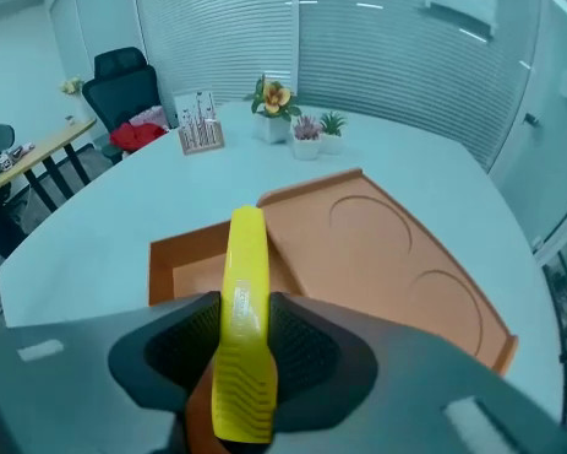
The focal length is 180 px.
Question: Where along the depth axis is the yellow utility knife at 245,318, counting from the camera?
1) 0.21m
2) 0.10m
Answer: 2) 0.10m

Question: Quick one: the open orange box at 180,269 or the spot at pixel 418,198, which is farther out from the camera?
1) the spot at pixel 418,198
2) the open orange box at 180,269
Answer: 1) the spot at pixel 418,198

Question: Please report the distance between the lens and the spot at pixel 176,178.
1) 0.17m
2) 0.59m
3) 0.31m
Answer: 3) 0.31m

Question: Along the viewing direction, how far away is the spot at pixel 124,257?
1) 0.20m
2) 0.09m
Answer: 1) 0.20m

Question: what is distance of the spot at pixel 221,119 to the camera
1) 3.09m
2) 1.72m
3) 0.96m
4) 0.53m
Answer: 4) 0.53m

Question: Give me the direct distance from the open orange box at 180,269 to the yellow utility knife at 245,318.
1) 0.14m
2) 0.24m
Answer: 1) 0.14m

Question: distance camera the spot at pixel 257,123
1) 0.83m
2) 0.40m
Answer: 2) 0.40m

